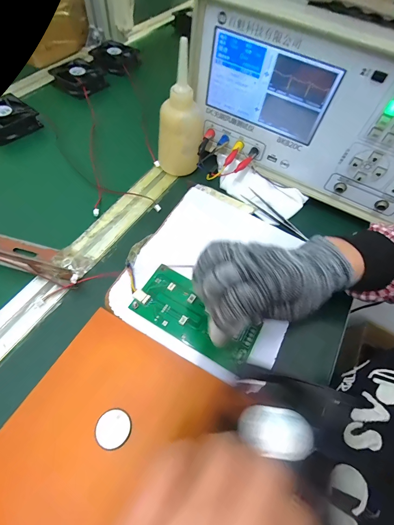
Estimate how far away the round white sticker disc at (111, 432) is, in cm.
22.6
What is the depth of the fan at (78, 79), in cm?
51.6
